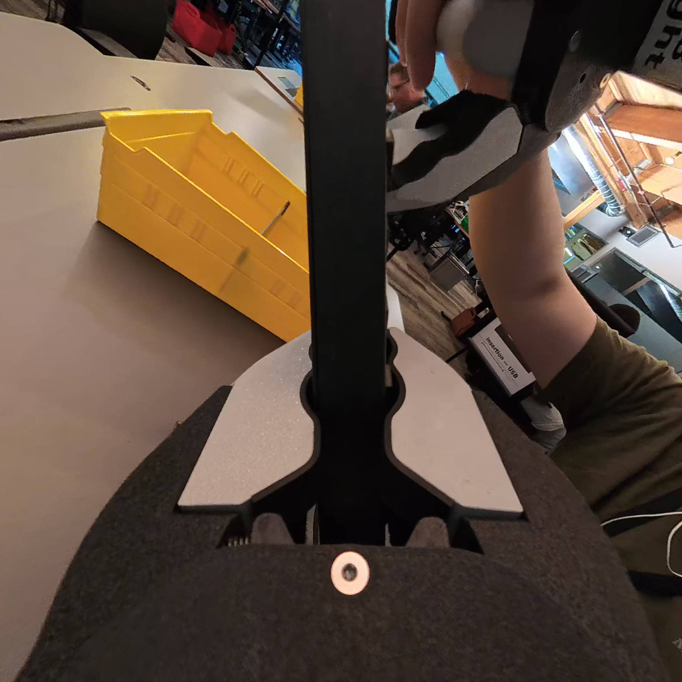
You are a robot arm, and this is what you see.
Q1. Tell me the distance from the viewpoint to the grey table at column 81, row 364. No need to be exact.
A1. about 24 cm

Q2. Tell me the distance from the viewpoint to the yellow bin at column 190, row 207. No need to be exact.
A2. about 30 cm

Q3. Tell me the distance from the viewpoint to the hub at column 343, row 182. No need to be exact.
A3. about 8 cm

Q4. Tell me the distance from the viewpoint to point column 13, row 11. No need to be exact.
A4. about 180 cm

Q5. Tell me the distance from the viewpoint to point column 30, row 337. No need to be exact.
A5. about 23 cm

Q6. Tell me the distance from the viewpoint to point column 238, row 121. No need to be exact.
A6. about 93 cm

